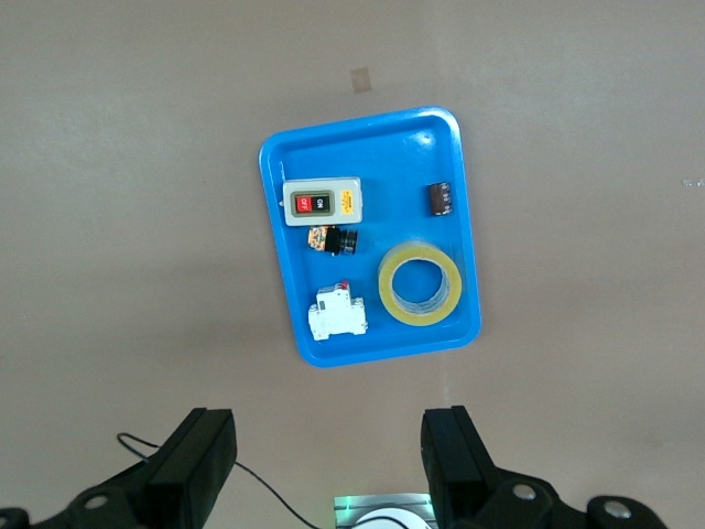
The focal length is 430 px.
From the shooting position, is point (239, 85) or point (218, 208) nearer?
point (239, 85)

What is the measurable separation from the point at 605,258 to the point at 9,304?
0.887 m

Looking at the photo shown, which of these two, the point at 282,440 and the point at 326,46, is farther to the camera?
the point at 282,440

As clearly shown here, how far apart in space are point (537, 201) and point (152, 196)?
54.2 centimetres

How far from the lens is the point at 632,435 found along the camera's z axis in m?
0.680

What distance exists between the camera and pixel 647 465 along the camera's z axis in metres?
0.691

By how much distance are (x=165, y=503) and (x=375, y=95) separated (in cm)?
53.2

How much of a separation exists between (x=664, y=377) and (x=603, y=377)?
0.315 ft

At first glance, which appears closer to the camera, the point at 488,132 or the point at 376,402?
the point at 488,132

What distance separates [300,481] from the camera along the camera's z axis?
27.63 inches

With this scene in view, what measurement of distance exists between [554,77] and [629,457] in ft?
1.980

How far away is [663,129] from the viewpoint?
1.887 ft

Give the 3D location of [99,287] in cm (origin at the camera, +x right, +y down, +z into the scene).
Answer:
(-38.1, 2.7, 63.0)

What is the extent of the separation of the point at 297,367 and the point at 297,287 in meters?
0.138

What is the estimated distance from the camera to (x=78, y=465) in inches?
27.49

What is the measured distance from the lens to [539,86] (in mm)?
564

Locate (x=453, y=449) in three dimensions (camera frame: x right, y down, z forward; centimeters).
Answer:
(3.8, 7.1, 16.7)

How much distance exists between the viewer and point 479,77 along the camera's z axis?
22.14 inches

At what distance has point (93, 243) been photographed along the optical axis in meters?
0.615

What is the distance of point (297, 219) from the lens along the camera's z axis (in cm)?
55.2

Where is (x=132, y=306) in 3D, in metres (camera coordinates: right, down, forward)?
(-0.334, 0.056, 0.636)
